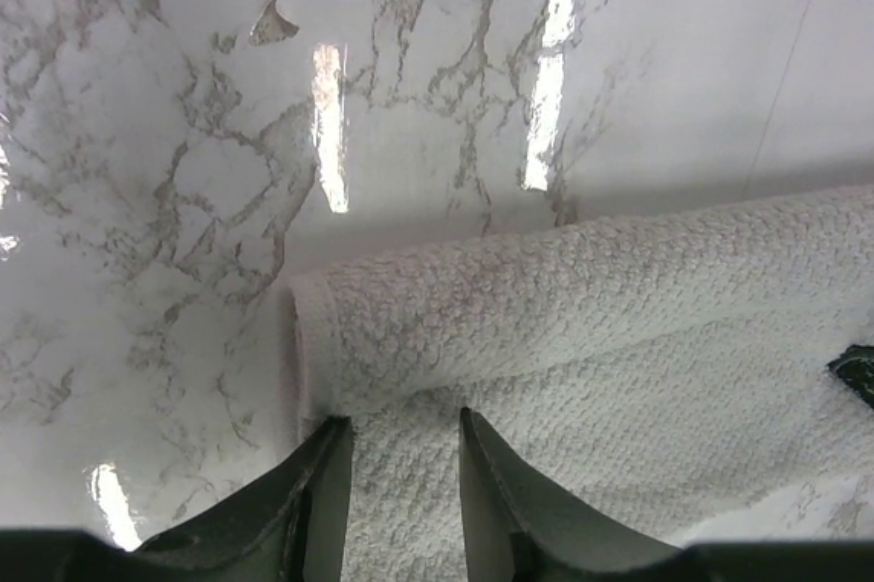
Input: Which way, and how far, should the hand shift sideways to be centered on the towel at column 648, row 355? Roughly is fine.
Output: 75 mm to the right
Input: How far must the end effector move forward until its tips are level with the towel at column 648, row 355? Roughly is fine.
Output: 34 mm
